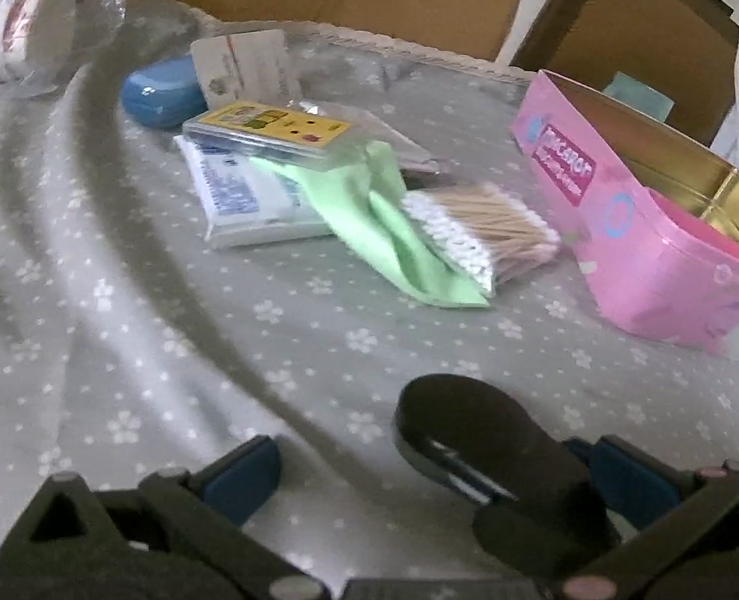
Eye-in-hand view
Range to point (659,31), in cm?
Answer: It's roughly 44.9 centimetres from the lens.
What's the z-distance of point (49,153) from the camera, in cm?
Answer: About 22.7 centimetres from the camera.
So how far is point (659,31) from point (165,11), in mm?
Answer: Around 532 millimetres.
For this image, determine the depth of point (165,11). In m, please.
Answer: Somewhere near 0.376 metres.
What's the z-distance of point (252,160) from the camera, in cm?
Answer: Looks like 24.6 centimetres.
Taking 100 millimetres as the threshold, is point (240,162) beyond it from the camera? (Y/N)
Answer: Y
